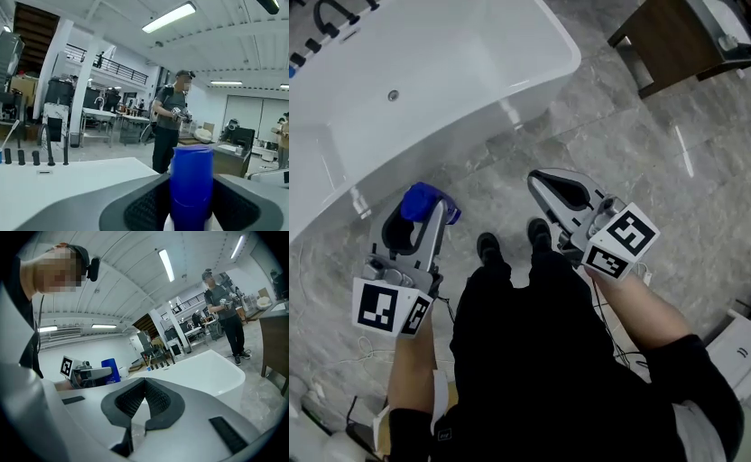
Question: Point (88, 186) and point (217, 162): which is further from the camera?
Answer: point (217, 162)

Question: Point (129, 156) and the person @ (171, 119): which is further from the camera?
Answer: point (129, 156)

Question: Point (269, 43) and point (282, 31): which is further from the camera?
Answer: point (269, 43)

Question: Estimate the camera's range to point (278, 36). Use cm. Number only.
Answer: 109.2

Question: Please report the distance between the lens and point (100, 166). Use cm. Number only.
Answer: 95.6

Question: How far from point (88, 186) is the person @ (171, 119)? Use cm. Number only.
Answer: 115.8

